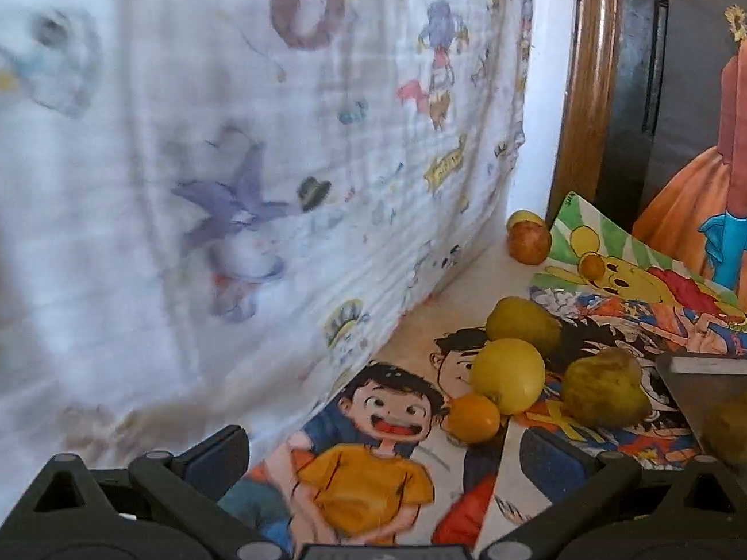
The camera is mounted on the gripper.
The span of the small orange near (474, 418) from edge to edge is 35 millimetres.
By my estimate, the small orange near (474, 418) is 274 millimetres from the camera.
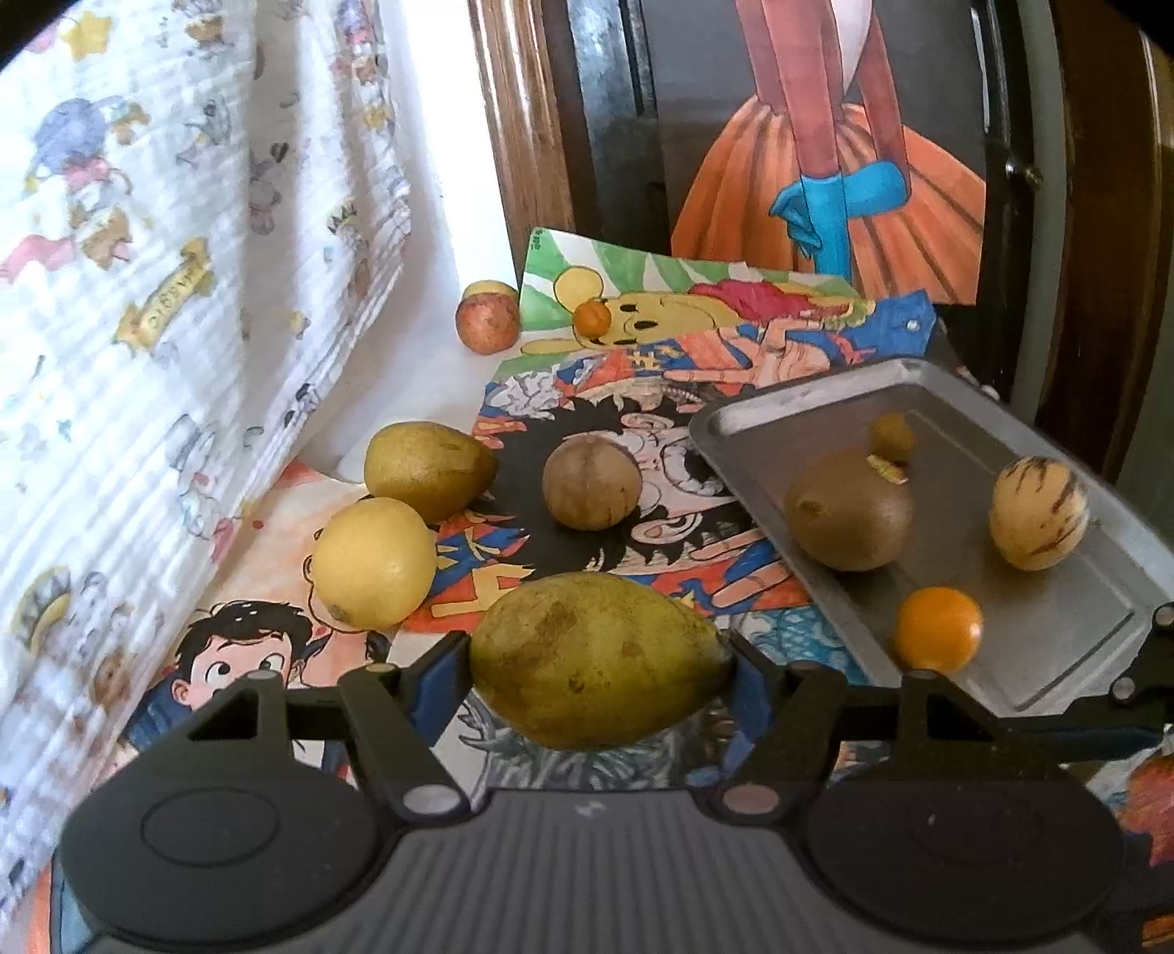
The span of the brown fruit near (593, 481) from edge to edge is 48 millimetres.
By my estimate, the yellow fruit near (376, 551) is 214 millimetres from the camera.
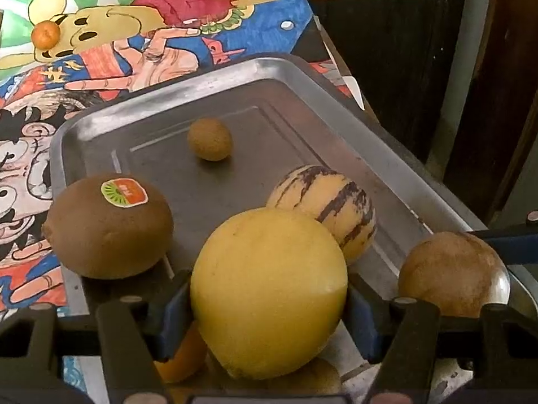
The span of the yellow-green fruit near (269, 273) from edge to edge is 51 millimetres.
By my estimate, the yellow-green fruit near (269, 273) is 121 millimetres from the camera.
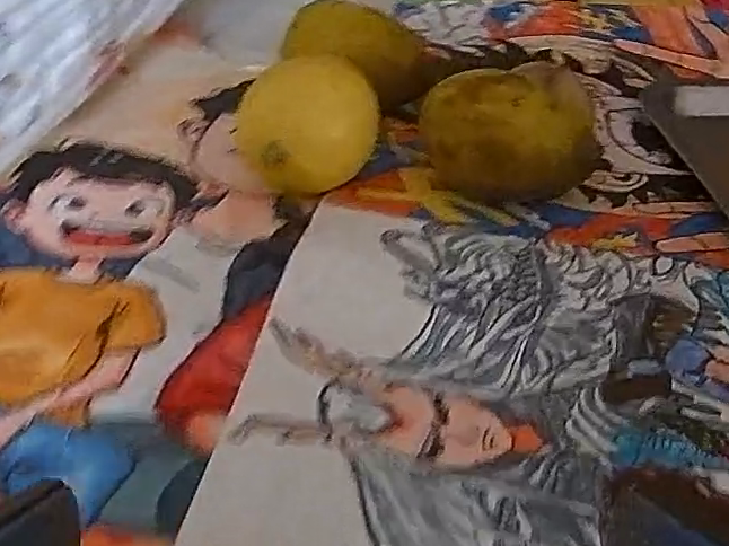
The span of the yellow fruit near (310, 114) from edge to edge is 56 millimetres.
By my estimate, the yellow fruit near (310, 114) is 314 millimetres from the camera.
